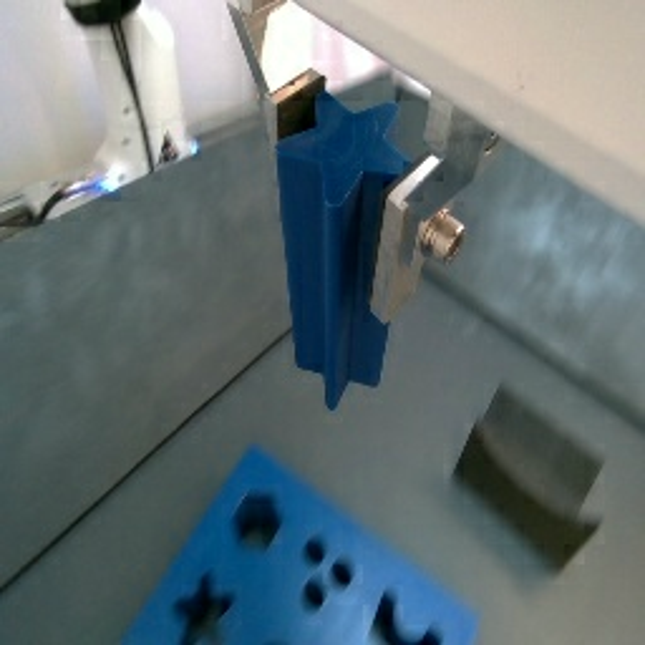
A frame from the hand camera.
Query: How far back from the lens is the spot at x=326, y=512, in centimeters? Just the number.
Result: 35.8
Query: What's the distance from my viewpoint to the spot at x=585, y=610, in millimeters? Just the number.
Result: 372
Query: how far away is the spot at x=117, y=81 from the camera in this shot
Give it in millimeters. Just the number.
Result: 525
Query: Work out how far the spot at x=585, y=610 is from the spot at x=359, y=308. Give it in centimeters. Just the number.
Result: 39.5
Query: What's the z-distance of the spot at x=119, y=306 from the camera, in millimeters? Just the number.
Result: 418
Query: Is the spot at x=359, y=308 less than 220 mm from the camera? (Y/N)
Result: Y
